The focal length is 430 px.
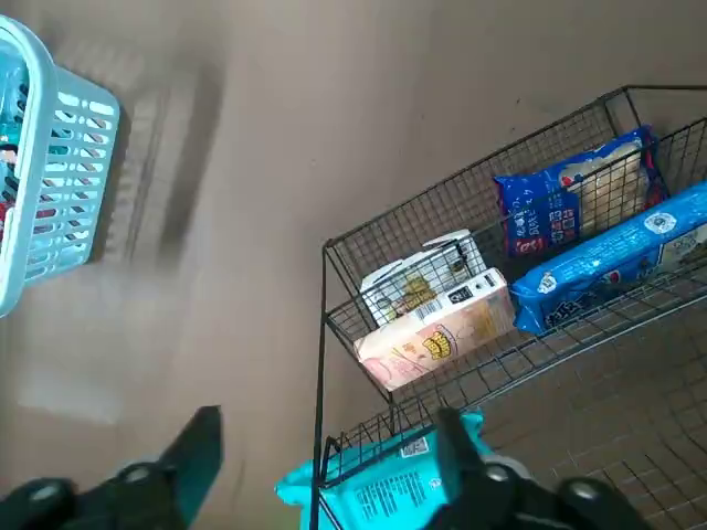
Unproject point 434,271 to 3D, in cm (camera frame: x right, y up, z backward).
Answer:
(9.9, -0.5, -53.1)

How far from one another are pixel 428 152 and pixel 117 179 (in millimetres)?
434

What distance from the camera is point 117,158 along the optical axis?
596 mm

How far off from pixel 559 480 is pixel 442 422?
0.621 m

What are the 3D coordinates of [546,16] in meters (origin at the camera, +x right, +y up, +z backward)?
(0.235, 0.309, -0.522)

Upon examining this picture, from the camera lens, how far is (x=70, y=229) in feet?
1.800

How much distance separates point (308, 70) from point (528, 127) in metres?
0.293

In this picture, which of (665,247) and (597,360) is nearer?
(665,247)

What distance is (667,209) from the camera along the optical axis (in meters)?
0.372

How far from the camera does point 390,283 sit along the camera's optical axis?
0.540m

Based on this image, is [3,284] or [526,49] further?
[526,49]

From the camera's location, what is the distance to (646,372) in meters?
0.583

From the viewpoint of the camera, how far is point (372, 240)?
585 millimetres

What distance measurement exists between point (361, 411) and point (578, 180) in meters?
0.423

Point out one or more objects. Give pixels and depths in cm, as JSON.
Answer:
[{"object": "teal bag", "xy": [376, 486], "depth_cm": 22.6}, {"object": "cream pack", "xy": [436, 332], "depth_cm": 40.4}]

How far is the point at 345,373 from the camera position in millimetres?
624

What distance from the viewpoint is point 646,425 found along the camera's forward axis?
59.6cm
